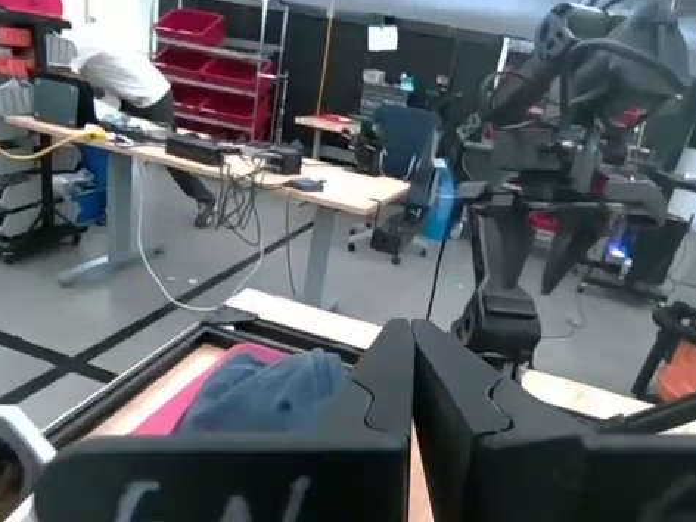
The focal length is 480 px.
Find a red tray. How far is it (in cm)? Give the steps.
Position in the image: (189, 25)
Edges: (160, 20), (222, 31)
Span in the image = √((222 - 160)² + (31 - 20)²) = 63 px
True span ≈ 66.5 cm
Depth = focal length × true span / span in the image = 480 × 66.5 / 63 = 506.7 cm
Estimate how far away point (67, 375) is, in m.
1.88
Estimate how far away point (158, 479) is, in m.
0.03
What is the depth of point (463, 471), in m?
0.07
